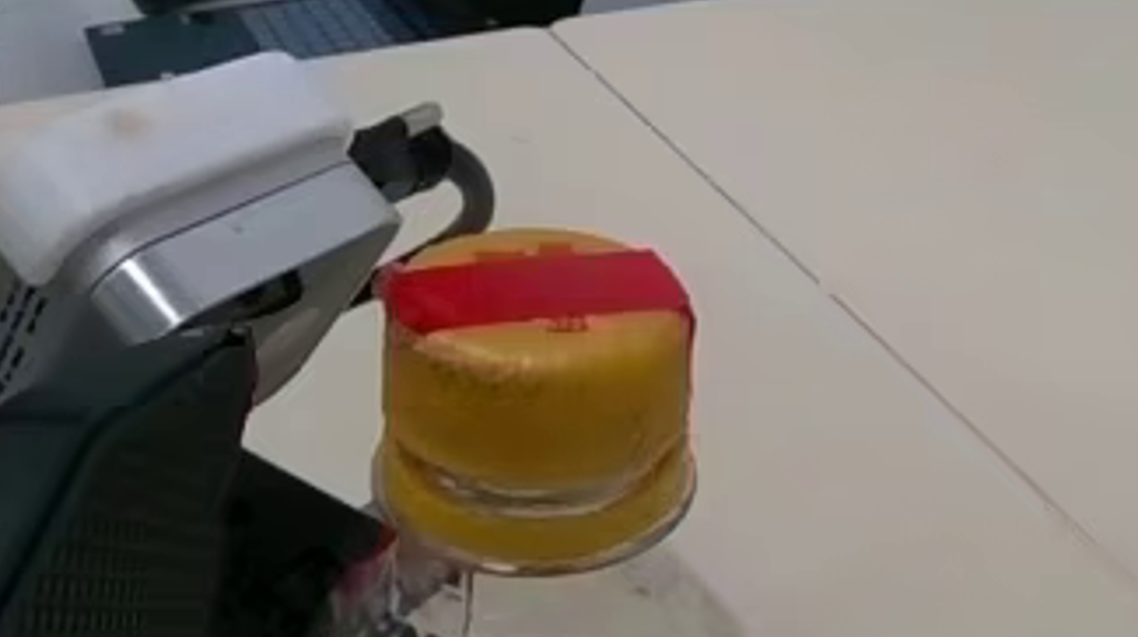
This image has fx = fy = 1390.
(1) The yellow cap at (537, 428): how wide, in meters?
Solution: Approx. 0.024 meters
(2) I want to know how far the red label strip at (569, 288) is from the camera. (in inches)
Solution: Approx. 4.4 inches
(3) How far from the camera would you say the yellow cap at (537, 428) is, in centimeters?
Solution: Approx. 10.5 centimeters
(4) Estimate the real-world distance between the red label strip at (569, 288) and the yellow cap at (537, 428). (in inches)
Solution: Approx. 0.5 inches
